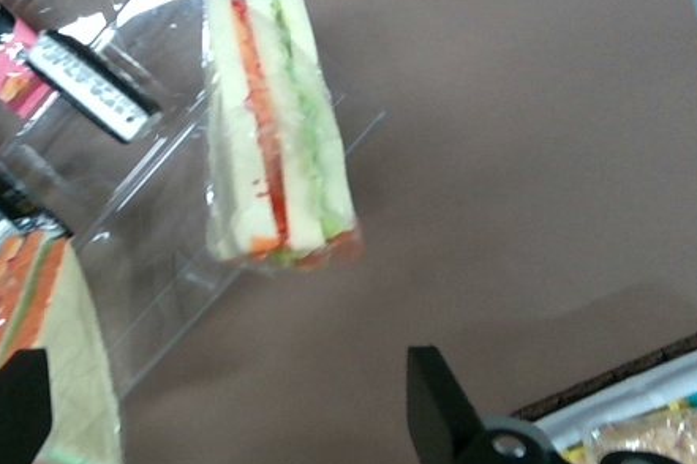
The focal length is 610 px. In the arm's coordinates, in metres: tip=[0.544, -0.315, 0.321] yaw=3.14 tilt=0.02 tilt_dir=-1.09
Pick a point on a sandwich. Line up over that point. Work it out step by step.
Sandwich: pixel (282, 202)
Going straight down, the gripper lands at: (249, 262)
Error right in the image ~ 0.012 m
Error up in the image ~ 0.023 m
Image right, in the arm's axes = (cos(yaw), sin(yaw)) = (cos(3.14), sin(3.14)) = (-1.000, 0.002)
Image up, in the arm's axes = (-sin(yaw), cos(yaw)) = (-0.002, -1.000)
Move = error right * image right + error up * image up = 0.012 * (-1.000, 0.002) + 0.023 * (-0.002, -1.000) = (-0.012, -0.023) m
Goal = tip + move = (0.544, -0.315) + (-0.012, -0.023) = (0.532, -0.338) m
Length of the move = sqrt((-0.012)**2 + (-0.023)**2) = 0.026 m
Lined up before the move (within 0.02 m)? 0.026 >= 0.02, so no
